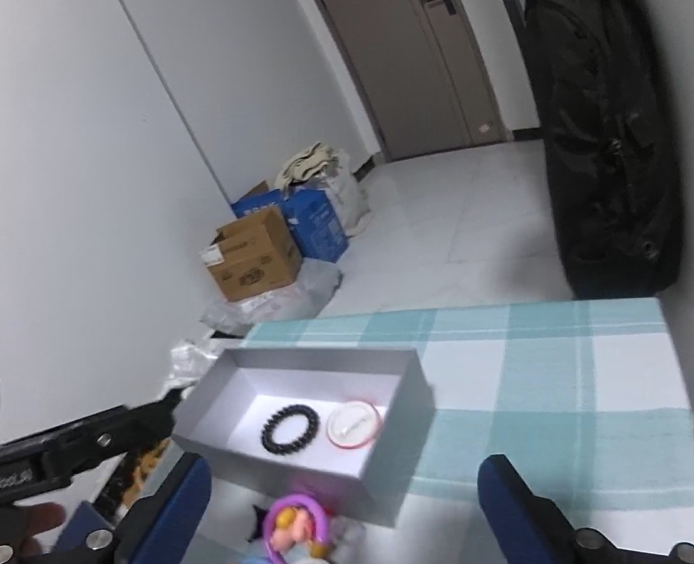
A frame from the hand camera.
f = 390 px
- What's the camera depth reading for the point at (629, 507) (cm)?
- roughly 14.1 cm
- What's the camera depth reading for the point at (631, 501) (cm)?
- roughly 14.4 cm
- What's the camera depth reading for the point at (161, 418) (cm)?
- roughly 15.4 cm
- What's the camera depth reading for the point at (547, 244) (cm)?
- roughly 113.1 cm
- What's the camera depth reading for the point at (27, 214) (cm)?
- roughly 76.9 cm
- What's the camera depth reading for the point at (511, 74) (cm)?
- roughly 192.6 cm
